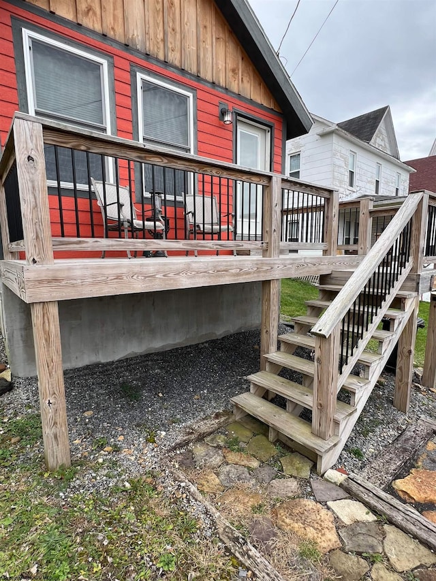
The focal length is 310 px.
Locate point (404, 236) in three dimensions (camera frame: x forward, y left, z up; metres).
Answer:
(3.41, -2.05, 0.59)

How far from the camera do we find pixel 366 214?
14.7ft

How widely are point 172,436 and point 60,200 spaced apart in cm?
217

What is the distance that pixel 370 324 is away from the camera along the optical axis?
2943 millimetres

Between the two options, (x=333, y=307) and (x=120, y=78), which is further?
(x=120, y=78)

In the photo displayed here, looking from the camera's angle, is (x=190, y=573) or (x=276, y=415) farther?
(x=276, y=415)

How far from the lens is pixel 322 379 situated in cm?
229

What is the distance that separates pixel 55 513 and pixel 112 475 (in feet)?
1.45

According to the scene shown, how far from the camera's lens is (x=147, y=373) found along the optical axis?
4062 millimetres

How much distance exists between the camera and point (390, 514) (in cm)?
202

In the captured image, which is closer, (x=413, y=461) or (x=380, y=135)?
(x=413, y=461)

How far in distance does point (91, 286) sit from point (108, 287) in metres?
0.12

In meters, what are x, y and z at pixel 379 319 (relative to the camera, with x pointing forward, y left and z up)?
(2.97, -1.55, -0.28)

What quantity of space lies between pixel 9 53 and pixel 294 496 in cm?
487

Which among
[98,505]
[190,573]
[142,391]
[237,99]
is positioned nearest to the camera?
[190,573]

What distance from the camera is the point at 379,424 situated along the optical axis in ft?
10.8

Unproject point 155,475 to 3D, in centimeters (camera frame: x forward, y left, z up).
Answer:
(229, 46, -137)

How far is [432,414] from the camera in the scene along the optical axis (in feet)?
12.0

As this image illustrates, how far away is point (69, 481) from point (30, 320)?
216 cm

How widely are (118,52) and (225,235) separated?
2.81 meters

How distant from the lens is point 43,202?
200 cm

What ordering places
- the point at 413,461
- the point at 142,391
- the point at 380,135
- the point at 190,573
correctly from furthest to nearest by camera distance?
the point at 380,135 > the point at 142,391 > the point at 413,461 > the point at 190,573

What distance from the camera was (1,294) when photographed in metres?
3.79
